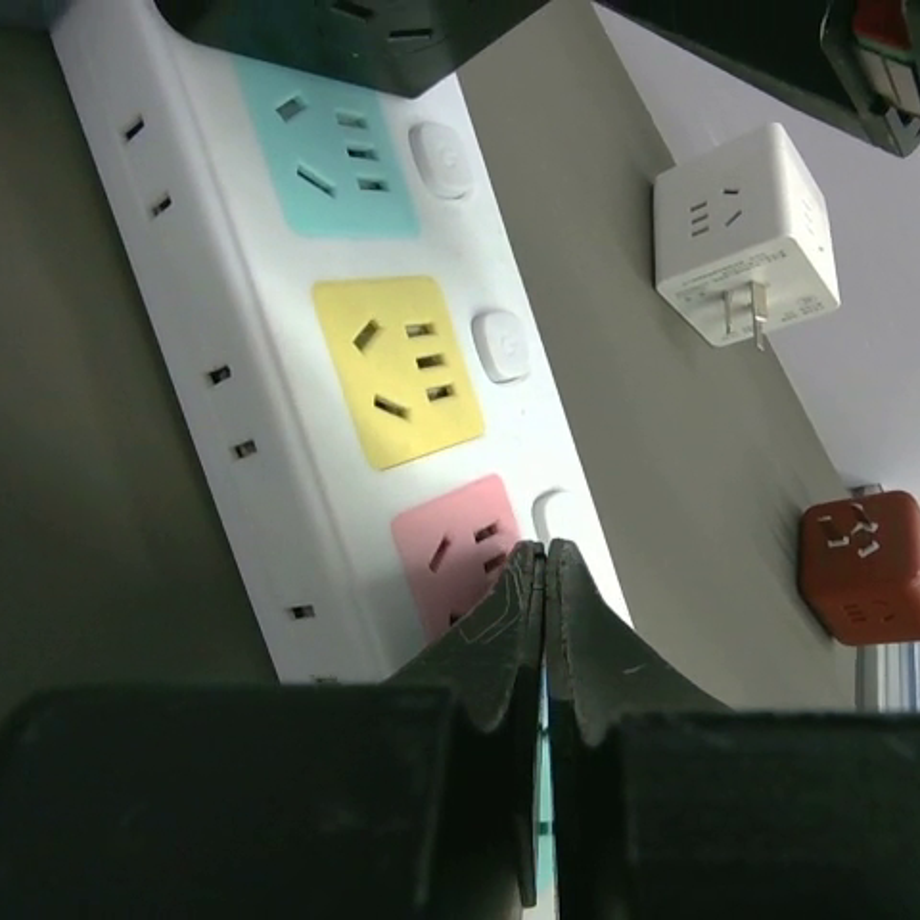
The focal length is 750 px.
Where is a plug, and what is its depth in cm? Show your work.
Pixel: (740, 211)
Edge pixels: (701, 157), (778, 326)
Span in the image = √((778 - 701)² + (326 - 157)²) = 186 px
Actual span ≈ 7.8 cm
Depth = focal length · actual span / span in the image = 750 · 7.8 / 186 = 31.5 cm
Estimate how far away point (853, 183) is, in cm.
39.7
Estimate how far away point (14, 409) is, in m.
0.112
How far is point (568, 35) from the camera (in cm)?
29.5
